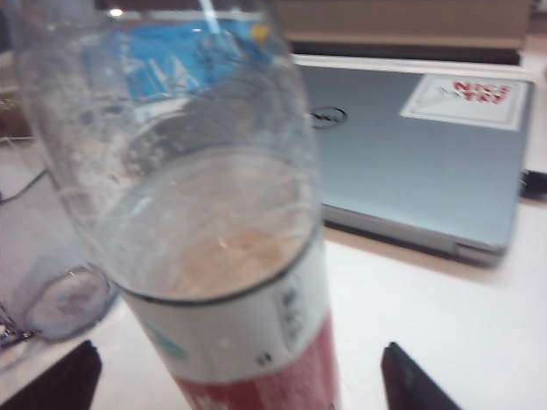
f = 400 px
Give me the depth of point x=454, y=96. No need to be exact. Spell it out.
thirty-six centimetres
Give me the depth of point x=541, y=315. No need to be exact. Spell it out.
twenty-one centimetres
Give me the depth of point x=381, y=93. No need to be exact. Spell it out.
thirty-eight centimetres
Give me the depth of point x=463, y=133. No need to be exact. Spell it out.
thirty-one centimetres
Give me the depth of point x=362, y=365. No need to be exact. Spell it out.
twenty centimetres
